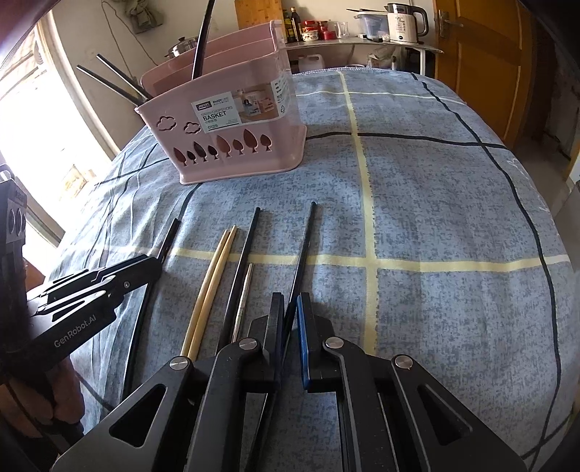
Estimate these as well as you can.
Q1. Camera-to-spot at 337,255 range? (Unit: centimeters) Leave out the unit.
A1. 14.1

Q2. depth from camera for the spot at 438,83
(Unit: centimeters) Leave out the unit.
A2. 29.3

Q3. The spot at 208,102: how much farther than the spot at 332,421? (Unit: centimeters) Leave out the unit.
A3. 6.3

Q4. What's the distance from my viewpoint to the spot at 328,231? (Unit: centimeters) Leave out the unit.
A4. 15.2

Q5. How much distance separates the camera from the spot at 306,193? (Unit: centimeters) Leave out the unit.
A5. 17.7

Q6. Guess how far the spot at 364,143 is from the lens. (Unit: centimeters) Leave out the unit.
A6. 20.1

